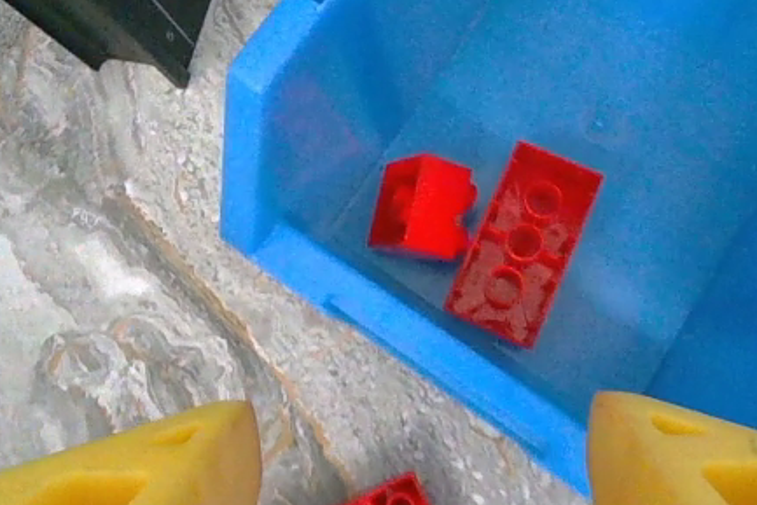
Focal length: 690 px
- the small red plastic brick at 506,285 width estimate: 0.031 metres.
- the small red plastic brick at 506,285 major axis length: 0.063 metres.
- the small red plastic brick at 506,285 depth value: 0.229 metres.
